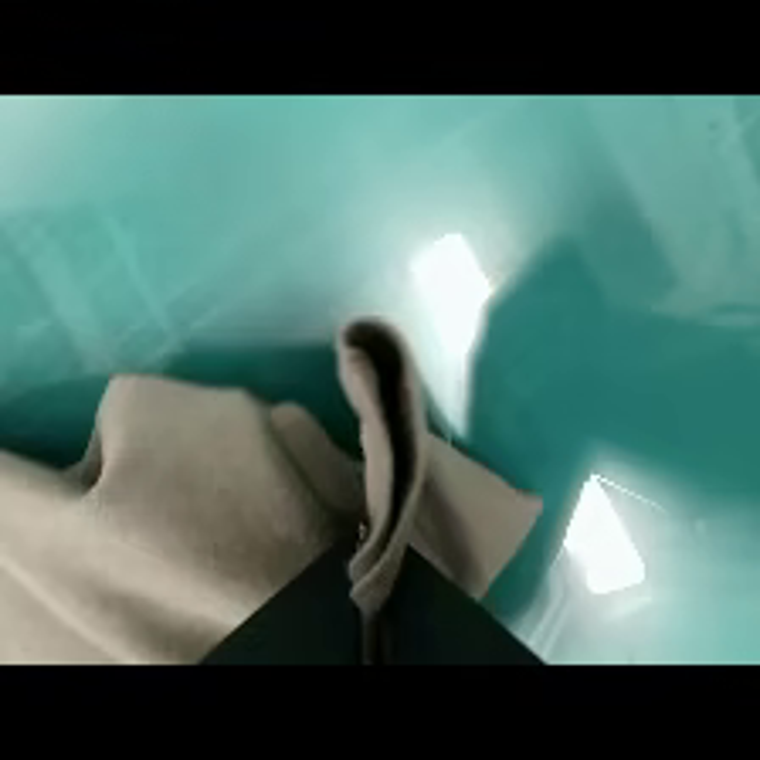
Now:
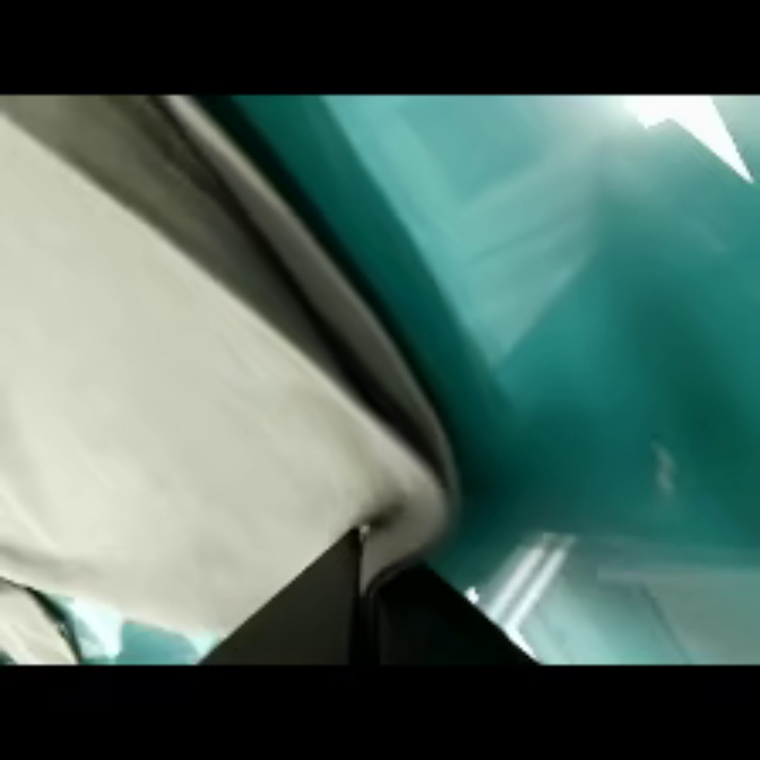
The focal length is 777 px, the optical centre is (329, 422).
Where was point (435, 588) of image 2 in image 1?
on the gripper
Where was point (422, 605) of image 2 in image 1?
on the gripper
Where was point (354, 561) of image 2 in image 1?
on the gripper
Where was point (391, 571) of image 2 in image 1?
on the gripper
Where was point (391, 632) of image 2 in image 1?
on the gripper
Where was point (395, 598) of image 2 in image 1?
on the gripper
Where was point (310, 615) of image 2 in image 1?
on the gripper
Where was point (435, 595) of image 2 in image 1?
on the gripper
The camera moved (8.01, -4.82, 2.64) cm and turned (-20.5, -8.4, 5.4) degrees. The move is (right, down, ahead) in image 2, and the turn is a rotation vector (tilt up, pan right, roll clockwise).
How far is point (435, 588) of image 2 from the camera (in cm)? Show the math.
Same point in image 1: it moves with the camera, so can't triangulate
Estimated depth ~ 13.1 cm
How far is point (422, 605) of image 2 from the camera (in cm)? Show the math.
Same point in image 1: it moves with the camera, so can't triangulate
Estimated depth ~ 12.5 cm
